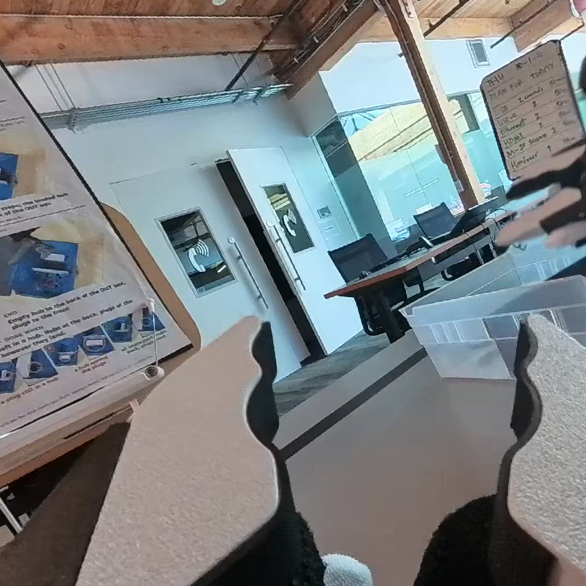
Which is nearer to us in this shot, the surface at (577,319) or the surface at (95,281)?
surface at (577,319)
What is the distance between the camera and the surface at (35,236)? [centimeters]
60.5
Where along the depth axis is the surface at (163,58), counting from the camera? [centimeters]
550.0
I need to know which of the surface at (180,111) and the surface at (531,83) is farther from the camera.
surface at (180,111)
Based on this photo, what's the distance between the surface at (27,418) and the surface at (531,83)? [centimeters]
151.4
What depth would a depth sensor at the camera report for the surface at (27,418)? [centimeters]
52.1
what is distance between the surface at (180,111) and the surface at (577,319)
[centimeters]
561.4
Based on this photo, what's the distance between the surface at (95,281) and the surface at (163,58)? [centimeters]
546.5
